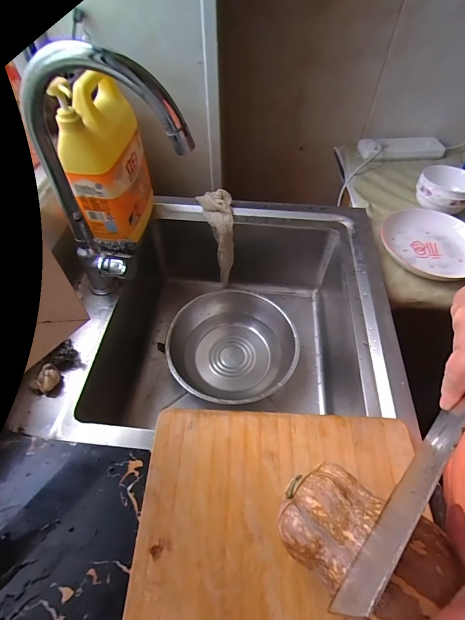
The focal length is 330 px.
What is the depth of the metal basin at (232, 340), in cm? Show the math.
Edges: (164, 348), (300, 348)
Real size ≈ 29.4 cm
Size in the image = 300 − 164 = 136 px
Depth = focal length × real size ÷ size in the image = 330 × 29.4 ÷ 136 = 71.3 cm
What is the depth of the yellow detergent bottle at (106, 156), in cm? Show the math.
Edges: (86, 71), (124, 243)
Real size ≈ 31.1 cm
Size in the image = √((124 − 86)² + (243 − 71)²) = 176 px
Depth = focal length × real size ÷ size in the image = 330 × 31.1 ÷ 176 = 58.3 cm
